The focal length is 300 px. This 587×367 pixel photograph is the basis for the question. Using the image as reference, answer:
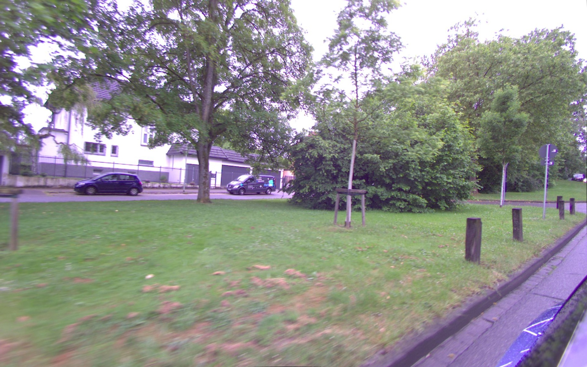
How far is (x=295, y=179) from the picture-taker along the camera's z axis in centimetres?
1821

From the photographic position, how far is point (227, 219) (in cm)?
871

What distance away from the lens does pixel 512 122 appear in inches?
676

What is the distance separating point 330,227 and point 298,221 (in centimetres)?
125

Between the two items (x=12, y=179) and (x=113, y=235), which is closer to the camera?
(x=113, y=235)

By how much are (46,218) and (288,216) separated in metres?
6.60

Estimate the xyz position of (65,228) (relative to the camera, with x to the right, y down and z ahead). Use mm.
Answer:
(-4808, 1005, 6520)

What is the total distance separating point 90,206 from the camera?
35.2 ft

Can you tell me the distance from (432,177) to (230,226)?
1198cm

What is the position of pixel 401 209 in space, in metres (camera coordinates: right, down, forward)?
(5.63, 1.41, 15.26)

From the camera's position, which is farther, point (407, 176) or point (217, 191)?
point (217, 191)

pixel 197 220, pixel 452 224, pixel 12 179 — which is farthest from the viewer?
pixel 12 179

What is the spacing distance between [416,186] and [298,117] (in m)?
8.59

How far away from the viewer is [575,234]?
8.62 metres

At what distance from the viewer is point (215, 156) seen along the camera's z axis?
33.9 m

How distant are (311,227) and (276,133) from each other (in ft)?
31.1

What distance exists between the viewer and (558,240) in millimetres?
7402

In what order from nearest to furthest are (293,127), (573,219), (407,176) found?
(573,219)
(407,176)
(293,127)

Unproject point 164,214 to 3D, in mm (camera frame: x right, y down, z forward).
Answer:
(-3797, 1009, 9187)

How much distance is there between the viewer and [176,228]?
696cm

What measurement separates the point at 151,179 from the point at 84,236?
28923 mm

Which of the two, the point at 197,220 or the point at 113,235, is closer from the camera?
the point at 113,235

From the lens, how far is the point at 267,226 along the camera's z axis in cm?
773
